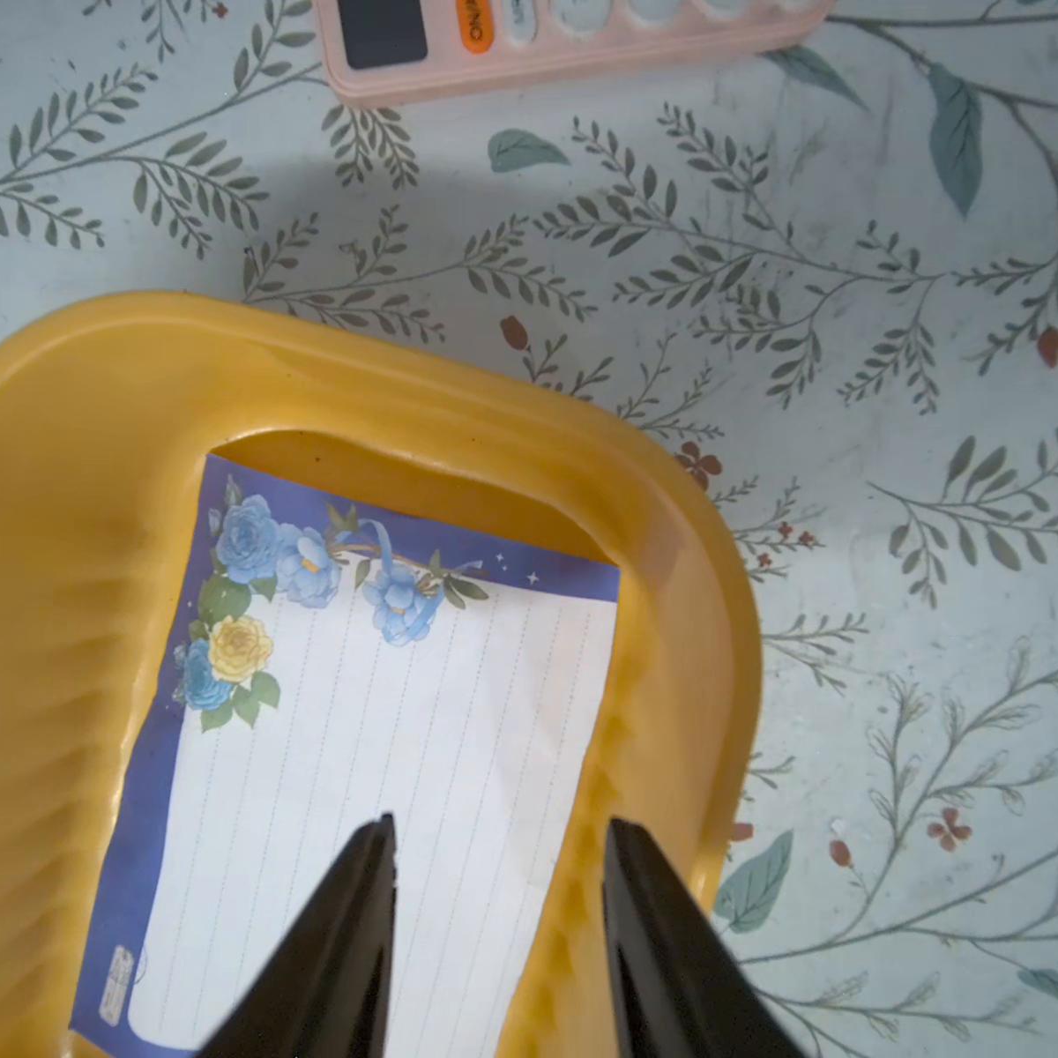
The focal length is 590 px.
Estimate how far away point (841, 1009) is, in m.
0.18
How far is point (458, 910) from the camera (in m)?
0.17
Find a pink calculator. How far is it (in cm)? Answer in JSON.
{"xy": [406, 49], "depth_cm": 15.4}
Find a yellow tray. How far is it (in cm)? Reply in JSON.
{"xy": [53, 482], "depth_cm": 13.3}
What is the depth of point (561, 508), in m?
0.16
